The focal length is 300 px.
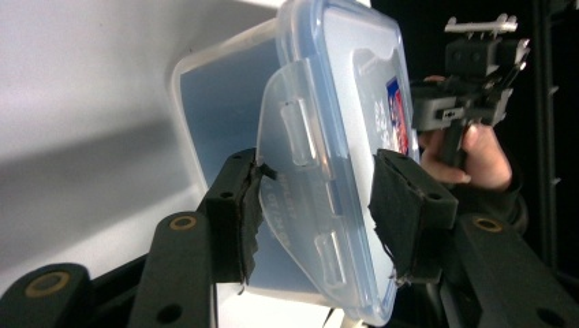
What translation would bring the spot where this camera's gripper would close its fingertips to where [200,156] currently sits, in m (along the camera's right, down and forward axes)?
(-0.046, -0.011, 0.006)

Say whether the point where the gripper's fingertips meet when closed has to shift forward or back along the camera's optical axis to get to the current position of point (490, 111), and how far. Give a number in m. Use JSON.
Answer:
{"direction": "forward", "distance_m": 0.121}

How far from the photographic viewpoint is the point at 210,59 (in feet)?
0.355

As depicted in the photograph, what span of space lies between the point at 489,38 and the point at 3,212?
14.04 inches

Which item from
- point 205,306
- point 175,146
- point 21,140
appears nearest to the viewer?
point 205,306

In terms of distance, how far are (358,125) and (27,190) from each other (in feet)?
0.310

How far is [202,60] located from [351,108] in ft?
0.193

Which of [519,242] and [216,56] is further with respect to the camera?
[216,56]

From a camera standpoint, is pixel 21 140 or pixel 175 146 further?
pixel 175 146

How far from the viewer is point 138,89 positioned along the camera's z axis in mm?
107

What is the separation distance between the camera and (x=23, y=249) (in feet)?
0.246

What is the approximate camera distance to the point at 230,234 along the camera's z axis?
2.91 inches

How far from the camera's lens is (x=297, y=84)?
77 millimetres

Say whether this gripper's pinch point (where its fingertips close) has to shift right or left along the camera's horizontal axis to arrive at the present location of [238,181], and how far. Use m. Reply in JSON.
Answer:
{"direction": "left", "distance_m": 0.023}

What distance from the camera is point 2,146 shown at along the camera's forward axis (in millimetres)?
73

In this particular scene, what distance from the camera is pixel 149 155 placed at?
108mm

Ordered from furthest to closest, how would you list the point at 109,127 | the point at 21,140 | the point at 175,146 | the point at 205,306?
1. the point at 175,146
2. the point at 109,127
3. the point at 21,140
4. the point at 205,306

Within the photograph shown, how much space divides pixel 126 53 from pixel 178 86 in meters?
0.021

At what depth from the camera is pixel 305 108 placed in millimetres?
79

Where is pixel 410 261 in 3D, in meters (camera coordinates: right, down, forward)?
(0.030, 0.024, 0.073)

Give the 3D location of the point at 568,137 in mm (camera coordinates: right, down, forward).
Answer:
(848, -82, 894)

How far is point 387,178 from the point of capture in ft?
0.279

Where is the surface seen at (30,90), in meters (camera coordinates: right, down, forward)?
(-0.070, -0.020, 0.079)

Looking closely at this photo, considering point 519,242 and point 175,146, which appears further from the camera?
point 175,146

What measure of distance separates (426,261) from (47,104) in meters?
0.110

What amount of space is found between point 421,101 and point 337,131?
0.555 feet

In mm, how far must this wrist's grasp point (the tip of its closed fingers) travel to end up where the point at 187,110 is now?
59
